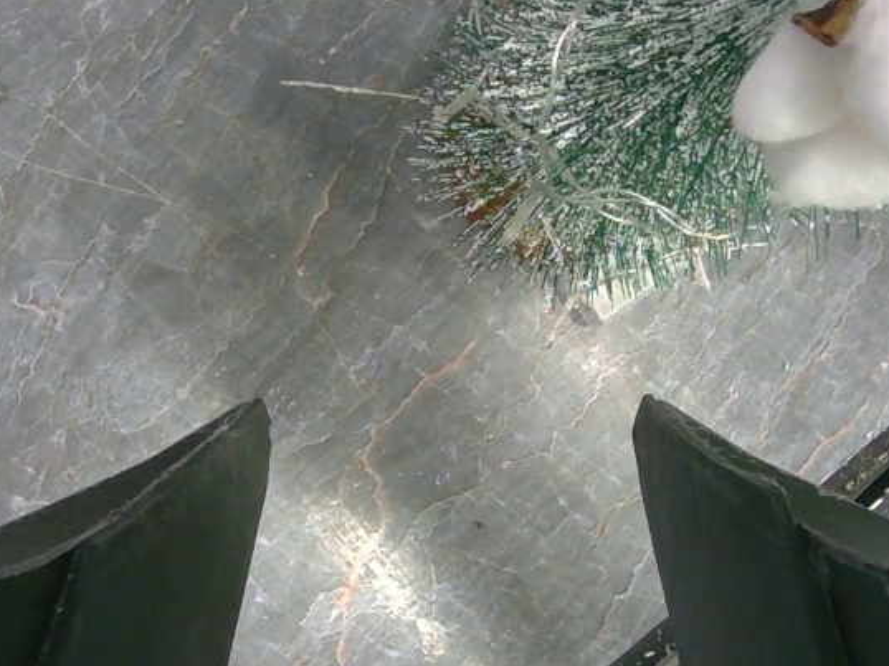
### Pushing the white cotton-ball ornament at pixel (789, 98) from its right side in the image, would it travel toward the middle or the edge of the photo?
the middle

### Someone facing the camera is told to glance toward the white cotton-ball ornament. With 12 o'clock straight ahead, should they glance nearer 3 o'clock or 9 o'clock?
9 o'clock

